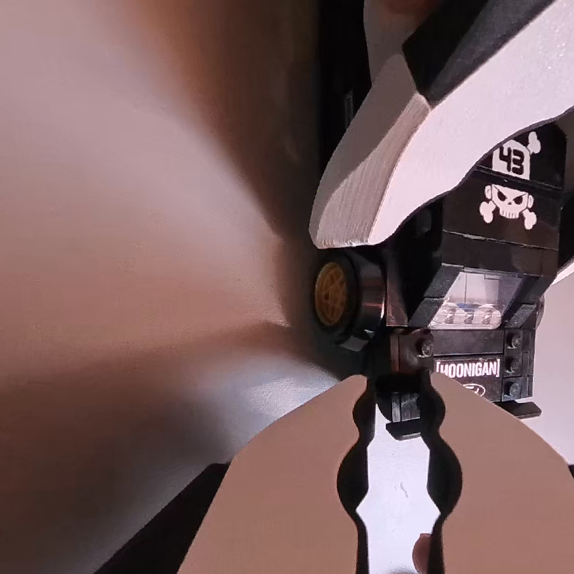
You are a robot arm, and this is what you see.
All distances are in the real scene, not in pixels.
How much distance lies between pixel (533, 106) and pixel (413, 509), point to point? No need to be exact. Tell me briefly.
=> Straight-line distance, pixel (533, 106) to pixel (413, 509): 5 inches.
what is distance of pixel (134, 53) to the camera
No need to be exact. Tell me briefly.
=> Along the camera's viewing axis, pixel (134, 53) is 6 inches out.
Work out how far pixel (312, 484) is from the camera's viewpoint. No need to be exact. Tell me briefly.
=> The camera depth at pixel (312, 484) is 3 inches.
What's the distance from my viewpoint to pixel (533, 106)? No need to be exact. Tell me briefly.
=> The image puts pixel (533, 106) at a depth of 4 inches.
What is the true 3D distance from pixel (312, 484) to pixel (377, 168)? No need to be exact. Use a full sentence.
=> In the real scene, pixel (312, 484) and pixel (377, 168) are separated by 3 inches, point to point.
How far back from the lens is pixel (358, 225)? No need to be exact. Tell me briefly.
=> From the lens, pixel (358, 225) is about 5 inches away.
